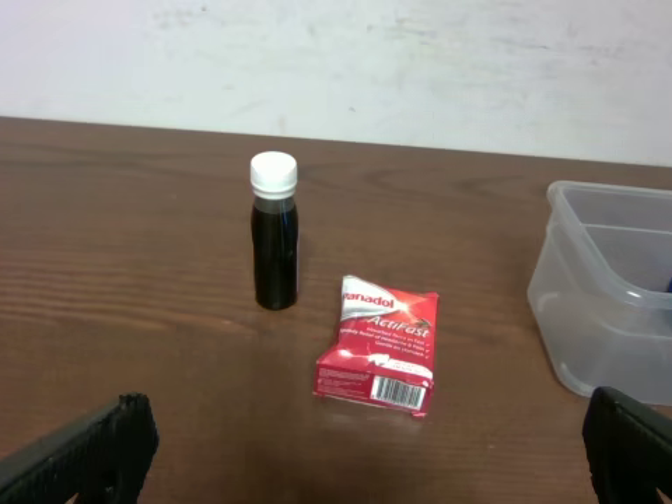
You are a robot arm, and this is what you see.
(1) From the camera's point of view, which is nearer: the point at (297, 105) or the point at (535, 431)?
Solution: the point at (535, 431)
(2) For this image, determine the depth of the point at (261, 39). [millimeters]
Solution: 536 millimeters
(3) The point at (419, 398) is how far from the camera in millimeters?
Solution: 268 millimeters
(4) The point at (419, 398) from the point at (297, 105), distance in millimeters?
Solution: 425 millimeters
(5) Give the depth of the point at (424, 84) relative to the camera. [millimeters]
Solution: 559 millimeters
